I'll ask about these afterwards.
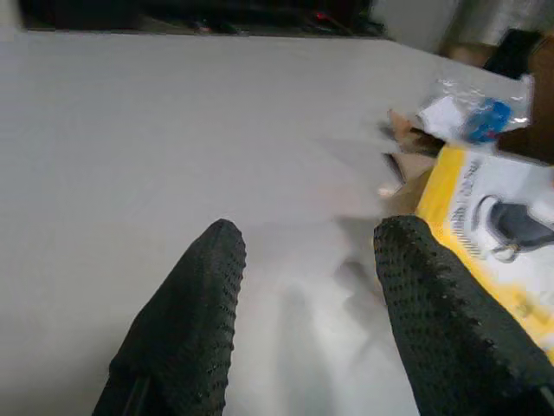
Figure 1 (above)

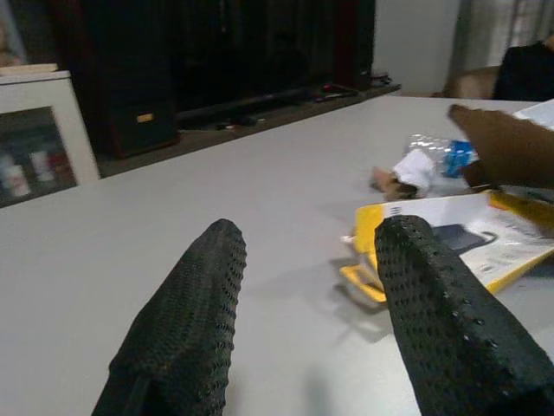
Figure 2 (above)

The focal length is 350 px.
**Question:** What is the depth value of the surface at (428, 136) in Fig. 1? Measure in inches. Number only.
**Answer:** 13.3

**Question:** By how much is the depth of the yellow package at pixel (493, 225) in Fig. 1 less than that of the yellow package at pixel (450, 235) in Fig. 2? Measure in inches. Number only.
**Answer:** 4.3

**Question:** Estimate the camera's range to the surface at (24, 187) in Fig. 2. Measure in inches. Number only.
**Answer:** 37.1

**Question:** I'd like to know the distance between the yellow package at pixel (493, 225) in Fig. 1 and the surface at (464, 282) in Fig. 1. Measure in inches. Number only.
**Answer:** 5.9

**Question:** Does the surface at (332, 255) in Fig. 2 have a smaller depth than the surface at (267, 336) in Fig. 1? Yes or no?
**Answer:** no

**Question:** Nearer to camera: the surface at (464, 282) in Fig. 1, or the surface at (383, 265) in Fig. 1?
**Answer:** surface at (464, 282) in Fig. 1

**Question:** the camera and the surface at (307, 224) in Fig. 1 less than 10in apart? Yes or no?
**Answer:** yes

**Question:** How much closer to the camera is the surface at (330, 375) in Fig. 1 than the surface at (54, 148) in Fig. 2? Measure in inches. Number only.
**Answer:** 32.6

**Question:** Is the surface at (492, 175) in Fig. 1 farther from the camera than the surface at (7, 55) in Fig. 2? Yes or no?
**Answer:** no

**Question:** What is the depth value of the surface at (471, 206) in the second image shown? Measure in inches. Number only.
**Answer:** 12.8

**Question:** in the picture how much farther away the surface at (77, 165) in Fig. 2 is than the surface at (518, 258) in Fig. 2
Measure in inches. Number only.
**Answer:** 27.4

